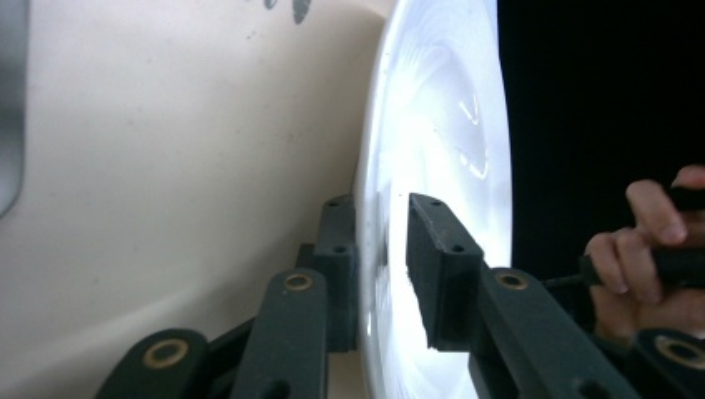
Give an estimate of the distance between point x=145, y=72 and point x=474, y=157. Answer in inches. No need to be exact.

My estimate is 7 inches.

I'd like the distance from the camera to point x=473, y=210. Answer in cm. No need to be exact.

It's 22 centimetres away.

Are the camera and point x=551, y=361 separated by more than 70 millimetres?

No

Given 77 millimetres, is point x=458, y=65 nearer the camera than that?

No

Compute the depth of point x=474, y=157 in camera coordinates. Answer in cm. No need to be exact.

21 centimetres, roughly.

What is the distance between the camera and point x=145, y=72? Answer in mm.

It's about 72 millimetres away.

